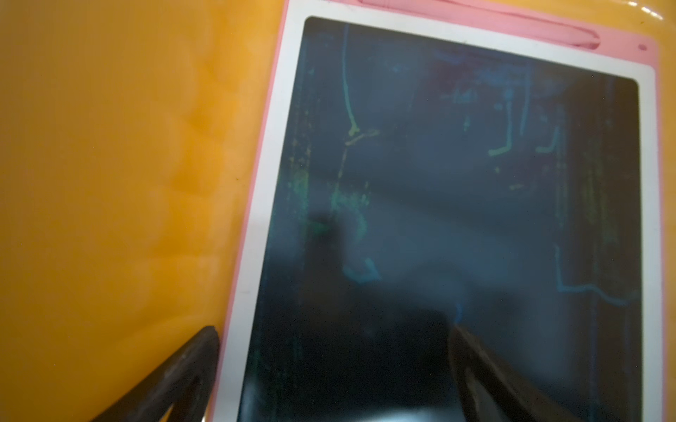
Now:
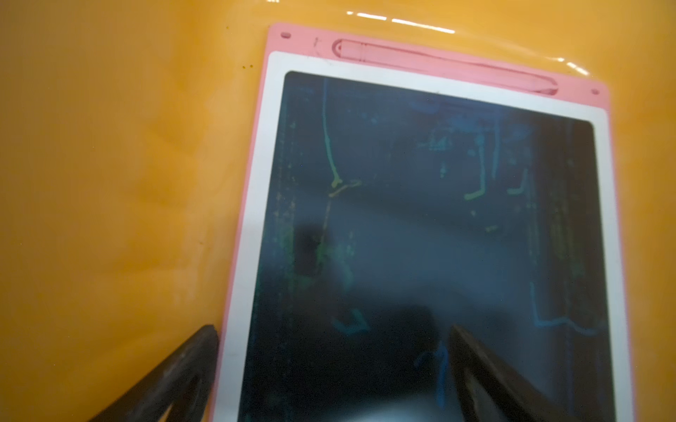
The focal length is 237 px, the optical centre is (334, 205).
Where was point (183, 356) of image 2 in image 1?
on the gripper
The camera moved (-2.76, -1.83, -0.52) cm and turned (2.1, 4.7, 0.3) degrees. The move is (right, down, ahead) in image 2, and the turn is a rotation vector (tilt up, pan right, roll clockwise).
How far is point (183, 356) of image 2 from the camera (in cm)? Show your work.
Match in image 1: it moves with the camera, so can't triangulate
Depth ≈ 7.7 cm
